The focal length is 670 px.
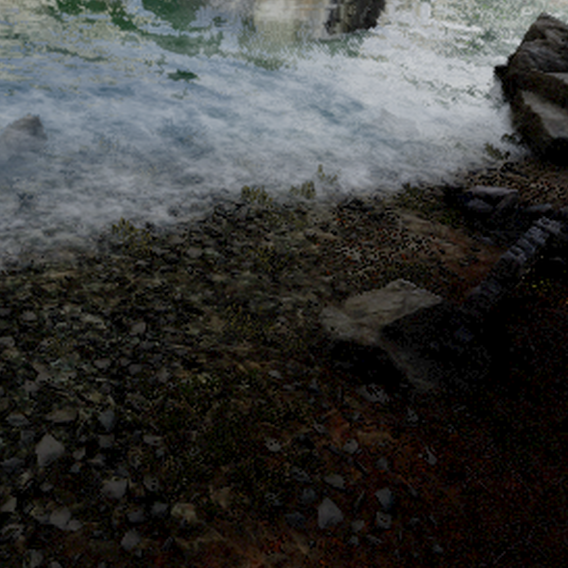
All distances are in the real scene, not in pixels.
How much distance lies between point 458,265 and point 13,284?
5515 mm

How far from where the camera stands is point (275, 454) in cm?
532

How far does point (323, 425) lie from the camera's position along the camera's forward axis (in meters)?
5.68

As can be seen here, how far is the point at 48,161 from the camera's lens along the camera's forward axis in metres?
9.83

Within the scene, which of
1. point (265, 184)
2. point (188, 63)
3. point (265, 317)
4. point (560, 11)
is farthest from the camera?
point (560, 11)

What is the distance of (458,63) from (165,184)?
15.8 meters

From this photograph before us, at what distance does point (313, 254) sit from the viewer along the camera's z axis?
8522 mm

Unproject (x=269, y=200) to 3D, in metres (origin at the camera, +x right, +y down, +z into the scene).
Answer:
(-0.25, -1.27, 9.81)

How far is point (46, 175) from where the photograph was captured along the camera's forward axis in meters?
9.34

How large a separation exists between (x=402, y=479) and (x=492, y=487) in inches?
26.1

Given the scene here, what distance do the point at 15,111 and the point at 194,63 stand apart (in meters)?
6.73

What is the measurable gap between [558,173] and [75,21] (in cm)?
1229

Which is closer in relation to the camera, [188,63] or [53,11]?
[53,11]

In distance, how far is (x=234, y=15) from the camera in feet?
60.9

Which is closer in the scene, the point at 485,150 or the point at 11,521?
the point at 11,521

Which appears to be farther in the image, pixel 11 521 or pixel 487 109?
pixel 487 109

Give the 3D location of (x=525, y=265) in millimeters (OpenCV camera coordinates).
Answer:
(2542, -262, 7584)

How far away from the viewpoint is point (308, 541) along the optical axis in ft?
15.2

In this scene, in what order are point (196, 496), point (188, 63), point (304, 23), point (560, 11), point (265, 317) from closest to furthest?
point (196, 496) → point (265, 317) → point (188, 63) → point (304, 23) → point (560, 11)

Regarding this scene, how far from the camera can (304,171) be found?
11.5 metres

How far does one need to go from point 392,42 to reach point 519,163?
38.3 feet

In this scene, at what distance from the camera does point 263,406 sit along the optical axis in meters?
5.66

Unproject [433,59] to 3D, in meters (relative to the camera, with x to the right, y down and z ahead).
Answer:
(5.00, -7.70, 22.51)
